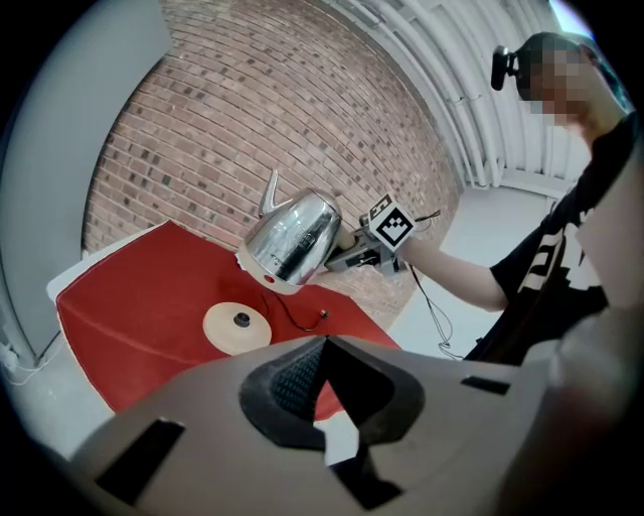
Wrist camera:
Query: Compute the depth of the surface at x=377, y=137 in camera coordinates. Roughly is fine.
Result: Roughly 800 millimeters
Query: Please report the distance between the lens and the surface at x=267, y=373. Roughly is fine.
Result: Roughly 54 millimeters
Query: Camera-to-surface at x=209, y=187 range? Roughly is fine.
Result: Roughly 570 millimeters
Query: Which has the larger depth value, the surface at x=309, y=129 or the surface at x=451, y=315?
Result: The surface at x=451, y=315
